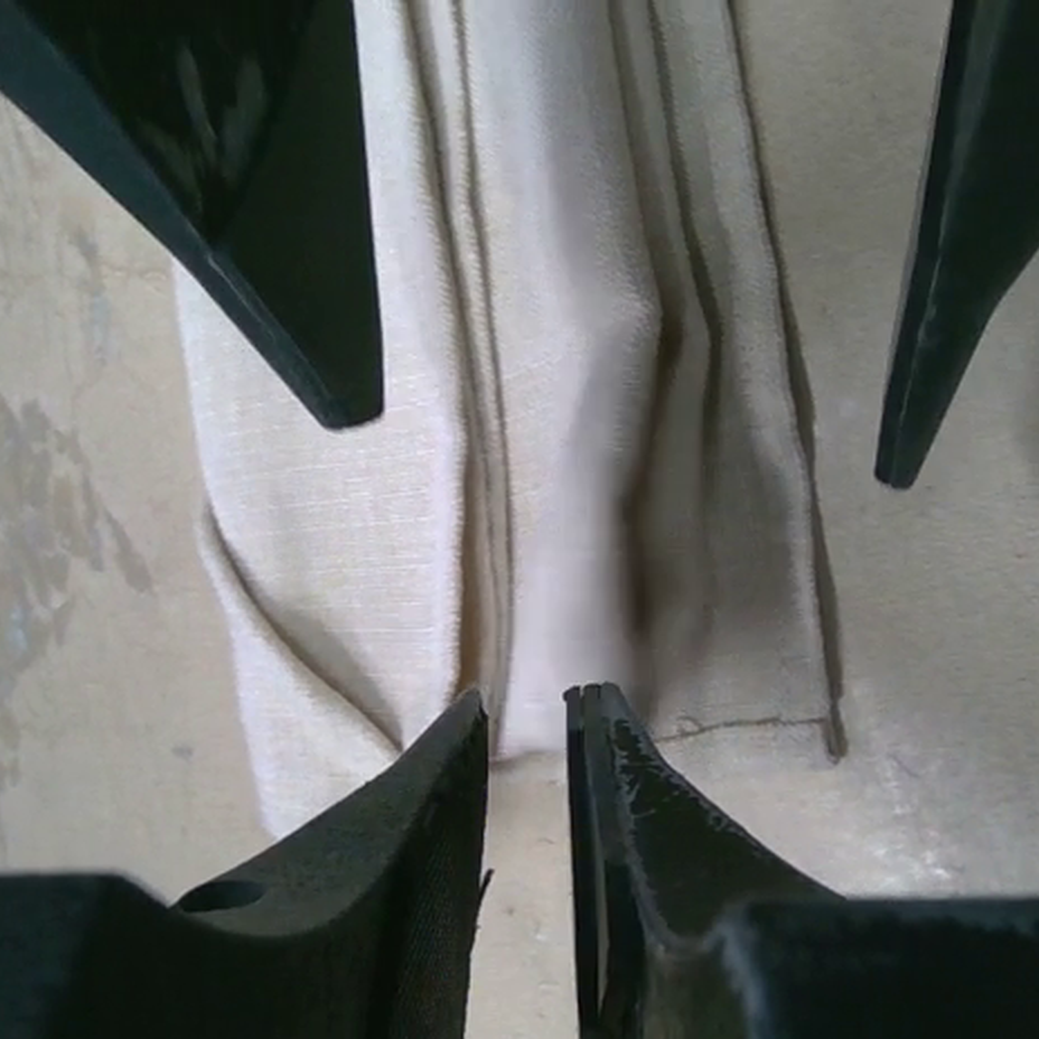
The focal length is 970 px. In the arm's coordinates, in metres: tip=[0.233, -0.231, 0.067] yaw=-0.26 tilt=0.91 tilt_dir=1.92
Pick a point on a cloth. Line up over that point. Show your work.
Cloth: at (520, 543)
Where the gripper would land: (708, 647)
Offset right in the picture ≈ -0.041 m
Offset up in the picture ≈ 0.019 m
Picture right, in the arm's axes = (cos(yaw), sin(yaw)) = (cos(-0.26), sin(-0.26)) = (0.966, -0.257)
Picture up, in the arm's axes = (-sin(yaw), cos(yaw)) = (0.257, 0.966)
Move = offset right × picture right + offset up × picture up = -0.041 × (0.966, -0.257) + 0.019 × (0.257, 0.966) = (-0.035, 0.029) m
Goal = tip + move = (0.233, -0.231) + (-0.035, 0.029) = (0.198, -0.202) m
Length of the move = √((-0.035)² + 0.029²) = 0.045 m
Lined up before the move (within 0.02 m)? 0.045 ≥ 0.02, so no
